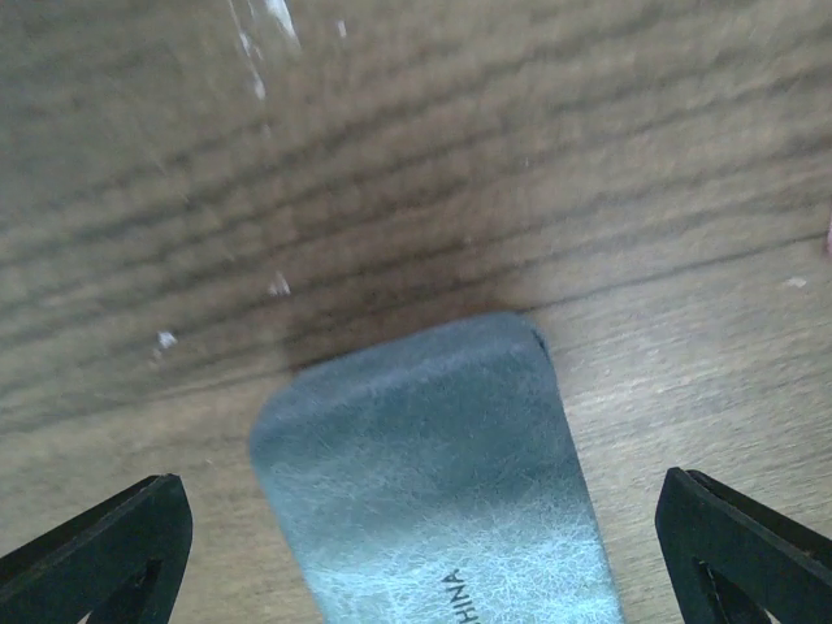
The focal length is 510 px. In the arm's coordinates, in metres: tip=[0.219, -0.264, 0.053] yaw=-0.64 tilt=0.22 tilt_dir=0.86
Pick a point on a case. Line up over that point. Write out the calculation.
Case: pixel (430, 481)
Going straight down, the gripper lands at: (424, 485)
Error right in the picture ≈ 0.002 m
Error up in the picture ≈ 0.000 m
Picture right, in the arm's axes = (cos(yaw), sin(yaw)) = (cos(-0.64), sin(-0.64)) = (0.802, -0.597)
Picture up, in the arm's axes = (-sin(yaw), cos(yaw)) = (0.597, 0.802)
Move = error right × picture right + error up × picture up = 0.002 × (0.802, -0.597) + 0.000 × (0.597, 0.802) = (0.002, -0.001) m
Goal = tip + move = (0.219, -0.264) + (0.002, -0.001) = (0.221, -0.265) m
Length of the move = √(0.002² + (-0.001)²) = 0.002 m
Lined up to begin with (within 0.02 m)? 0.002 < 0.02, so yes
